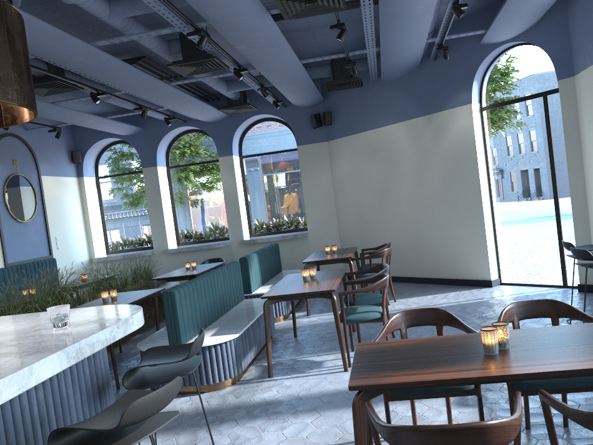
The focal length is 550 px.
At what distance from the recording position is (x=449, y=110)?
828 centimetres

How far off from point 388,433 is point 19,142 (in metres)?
9.60

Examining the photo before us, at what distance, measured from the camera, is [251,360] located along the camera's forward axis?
549cm

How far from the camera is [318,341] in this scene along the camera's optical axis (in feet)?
20.5

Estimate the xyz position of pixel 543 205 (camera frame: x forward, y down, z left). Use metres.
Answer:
(7.48, -0.24, -3.35)

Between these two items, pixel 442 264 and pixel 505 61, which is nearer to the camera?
pixel 505 61

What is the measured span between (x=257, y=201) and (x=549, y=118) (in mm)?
5955

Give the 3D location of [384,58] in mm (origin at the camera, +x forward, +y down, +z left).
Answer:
(7794, -2298, -1233)

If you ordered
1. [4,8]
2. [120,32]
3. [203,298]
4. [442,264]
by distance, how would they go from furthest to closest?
[442,264] > [120,32] > [203,298] > [4,8]

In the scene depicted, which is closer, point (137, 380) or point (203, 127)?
point (137, 380)

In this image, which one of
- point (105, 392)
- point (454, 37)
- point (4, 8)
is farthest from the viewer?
point (454, 37)

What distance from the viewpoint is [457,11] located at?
5729 millimetres

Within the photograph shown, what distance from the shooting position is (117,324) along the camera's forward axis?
2701 millimetres

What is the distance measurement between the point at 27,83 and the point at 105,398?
1.67 m

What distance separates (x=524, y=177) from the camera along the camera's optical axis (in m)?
7.65

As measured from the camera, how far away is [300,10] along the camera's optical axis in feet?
17.2

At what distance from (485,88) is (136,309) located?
6562mm

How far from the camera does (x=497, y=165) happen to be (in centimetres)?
797

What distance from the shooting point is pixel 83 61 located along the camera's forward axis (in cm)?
603

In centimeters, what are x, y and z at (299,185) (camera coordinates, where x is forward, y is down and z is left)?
(1128, -75, -6)

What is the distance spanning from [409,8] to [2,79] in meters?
4.21

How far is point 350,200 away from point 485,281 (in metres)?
3.12

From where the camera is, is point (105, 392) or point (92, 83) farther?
point (92, 83)
